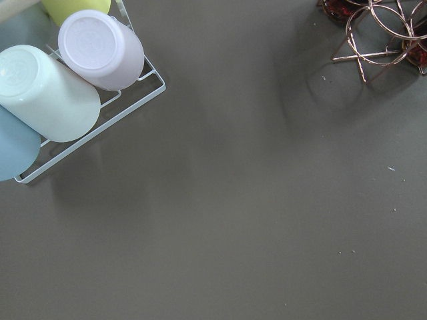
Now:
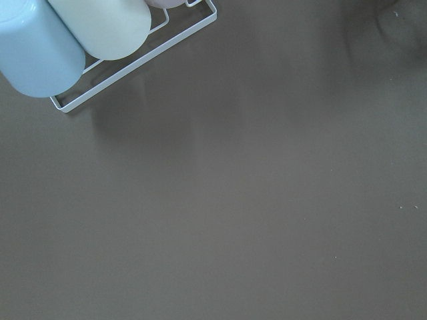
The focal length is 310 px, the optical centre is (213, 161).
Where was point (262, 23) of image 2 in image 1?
[207, 91]
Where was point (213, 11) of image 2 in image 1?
[162, 83]
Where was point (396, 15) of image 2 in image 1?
[324, 78]
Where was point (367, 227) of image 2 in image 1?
[312, 273]
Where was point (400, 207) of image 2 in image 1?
[340, 252]
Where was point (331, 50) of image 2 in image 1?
[270, 113]
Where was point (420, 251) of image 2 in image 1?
[360, 292]
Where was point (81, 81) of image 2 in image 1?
[40, 153]
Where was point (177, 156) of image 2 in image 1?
[134, 218]
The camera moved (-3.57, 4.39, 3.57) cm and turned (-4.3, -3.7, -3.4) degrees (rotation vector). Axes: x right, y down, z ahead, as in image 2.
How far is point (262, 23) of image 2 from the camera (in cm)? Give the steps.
Match in image 1: (207, 91)
Lens distortion: small
With the camera's turn undone = (207, 91) rotated by (4.3, 3.7, 3.4) degrees = (232, 66)
Parallax in y = 66 - 23 = 43 px
Pixels from centre = 66 - 161 = -95 px
Depth = (focal length * move down - pixels from centre * move ahead) / parallax = (310 * 4.39 - (-95) * 3.57) / 43 = (1360.9 - (-339.15)) / 43 = 1700.05 / 43 = 39.5 cm
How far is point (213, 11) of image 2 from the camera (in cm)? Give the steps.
Match in image 1: (162, 83)
Lens distortion: small
With the camera's turn undone = (162, 83) rotated by (4.3, 3.7, 3.4) degrees = (187, 56)
Parallax in y = 56 - 11 = 45 px
Pixels from centre = 56 - 161 = -105 px
Depth = (focal length * move down - pixels from centre * move ahead) / parallax = (310 * 4.39 - (-105) * 3.57) / 45 = (1360.9 - (-374.85)) / 45 = 1735.75 / 45 = 38.6 cm
